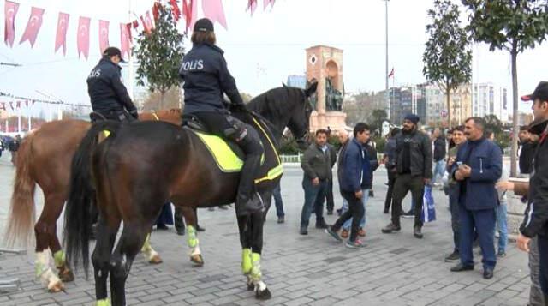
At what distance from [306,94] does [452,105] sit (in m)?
74.8

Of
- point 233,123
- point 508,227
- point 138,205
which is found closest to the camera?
point 138,205

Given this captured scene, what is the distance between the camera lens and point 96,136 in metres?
4.29

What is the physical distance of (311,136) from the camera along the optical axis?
11844 millimetres

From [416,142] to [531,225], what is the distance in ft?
16.2

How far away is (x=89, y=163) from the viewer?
4.25 meters

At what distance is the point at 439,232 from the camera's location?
28.4 ft

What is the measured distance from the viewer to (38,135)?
5.41 m

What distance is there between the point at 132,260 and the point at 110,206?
0.55m

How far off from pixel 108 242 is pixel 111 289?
1.46 ft

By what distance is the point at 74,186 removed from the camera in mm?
4328

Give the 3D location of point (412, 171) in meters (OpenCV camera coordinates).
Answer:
(2.43, 0.33, 8.09)

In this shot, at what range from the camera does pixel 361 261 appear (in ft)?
21.4

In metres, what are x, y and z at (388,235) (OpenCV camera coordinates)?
(2.10, 1.51, 8.45)

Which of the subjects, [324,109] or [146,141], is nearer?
[146,141]

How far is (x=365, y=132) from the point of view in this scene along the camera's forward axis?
26.1 feet

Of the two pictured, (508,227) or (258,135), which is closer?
(258,135)

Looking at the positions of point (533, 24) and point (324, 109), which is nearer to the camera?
point (533, 24)

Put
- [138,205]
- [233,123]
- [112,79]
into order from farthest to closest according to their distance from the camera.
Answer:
1. [112,79]
2. [233,123]
3. [138,205]

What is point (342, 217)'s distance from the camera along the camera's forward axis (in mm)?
7684

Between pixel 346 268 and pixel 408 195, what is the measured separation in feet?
26.3

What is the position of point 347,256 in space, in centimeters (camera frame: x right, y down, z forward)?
(109, 154, 685)

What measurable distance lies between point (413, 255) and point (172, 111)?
14.0ft
